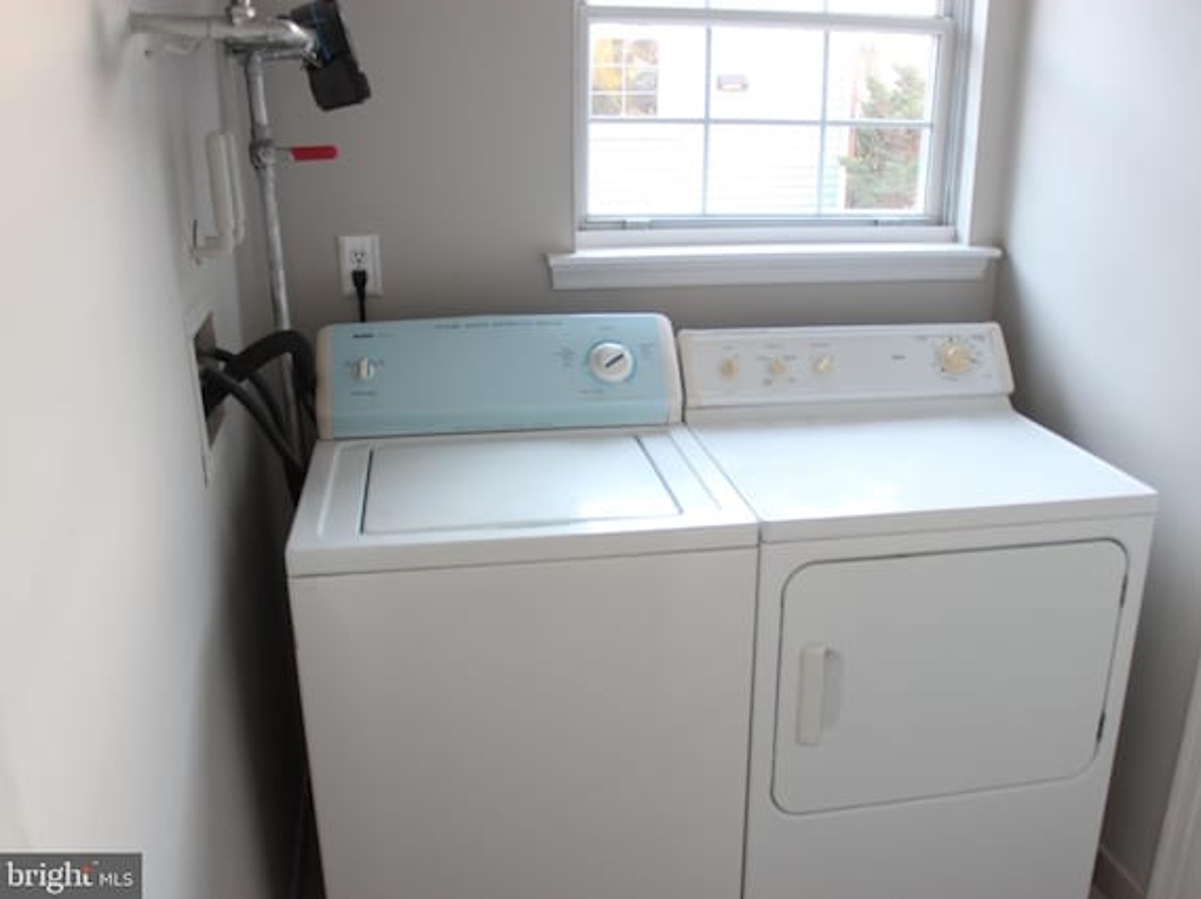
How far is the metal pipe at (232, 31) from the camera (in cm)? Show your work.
Edge pixels: (129, 14), (314, 37)
Physical size: about 23.9 cm
Apparent size = sqrt((314 - 129)^2 + (37 - 14)^2) = 186 px
Focal length: about 1060 px
Distance from the camera = focal length * physical size / apparent size = 1060 * 23.9 / 186 = 136.2 cm
